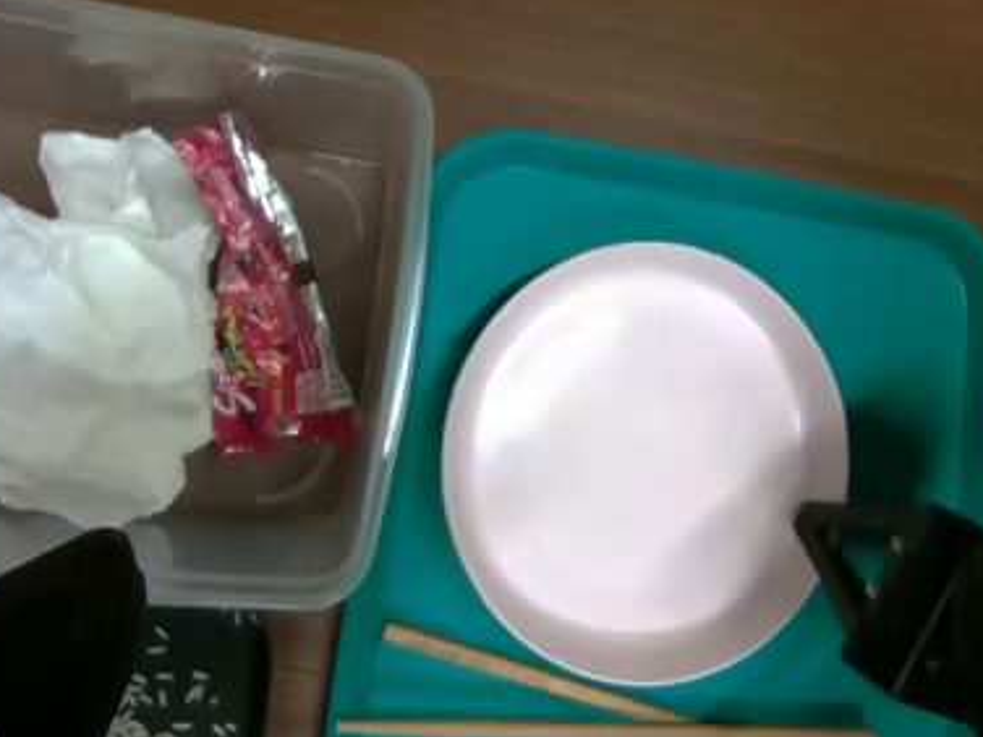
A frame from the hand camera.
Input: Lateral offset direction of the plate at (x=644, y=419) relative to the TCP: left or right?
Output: right
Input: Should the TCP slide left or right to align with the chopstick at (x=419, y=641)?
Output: left
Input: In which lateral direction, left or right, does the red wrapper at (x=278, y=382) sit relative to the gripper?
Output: left
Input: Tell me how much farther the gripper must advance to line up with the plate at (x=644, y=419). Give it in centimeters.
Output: 25.3
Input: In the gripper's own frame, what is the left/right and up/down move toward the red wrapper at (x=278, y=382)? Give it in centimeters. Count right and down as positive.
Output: [-11.2, 12.1]
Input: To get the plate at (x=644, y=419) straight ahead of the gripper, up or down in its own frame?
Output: down
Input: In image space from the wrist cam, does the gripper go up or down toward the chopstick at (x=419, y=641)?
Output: down
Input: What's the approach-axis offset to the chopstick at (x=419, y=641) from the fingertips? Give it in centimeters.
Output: 18.4
